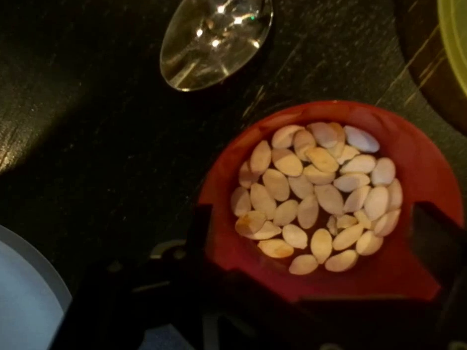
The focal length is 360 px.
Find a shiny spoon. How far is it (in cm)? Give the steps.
Location: (219, 26)
Edges: (163, 41), (264, 41)
Size in the image = 264 - 163 = 101 px
True size ≈ 4.7 cm
Depth = focal length · true size / size in the image = 360 · 4.7 / 101 = 16.8 cm
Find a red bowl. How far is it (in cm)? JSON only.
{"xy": [389, 273], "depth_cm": 19.3}
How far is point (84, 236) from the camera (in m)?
0.222
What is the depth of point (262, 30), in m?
0.170
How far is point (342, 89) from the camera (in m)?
0.192
